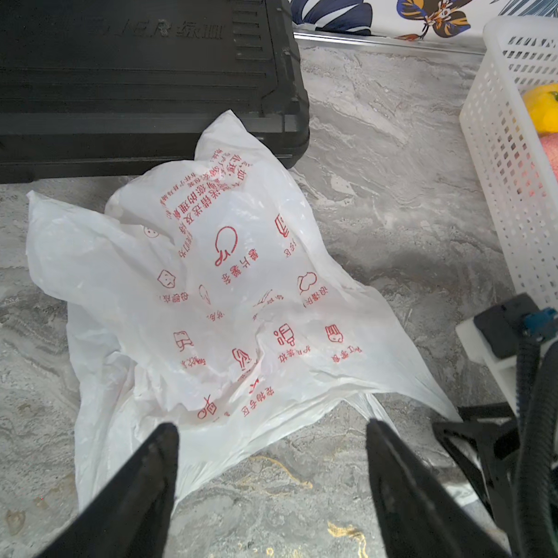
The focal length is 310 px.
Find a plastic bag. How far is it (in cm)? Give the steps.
Position in the image: (222, 289)
Opposite edges: (178, 161), (264, 447)
Size in the image = sqrt((264 - 178)^2 + (447 - 161)^2) = 299 px
True size: about 22.7 cm
Distance = focal length * true size / size in the image = 310 * 22.7 / 299 = 23.5 cm
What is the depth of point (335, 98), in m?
0.417
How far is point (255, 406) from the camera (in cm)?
24.6
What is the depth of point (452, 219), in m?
0.380
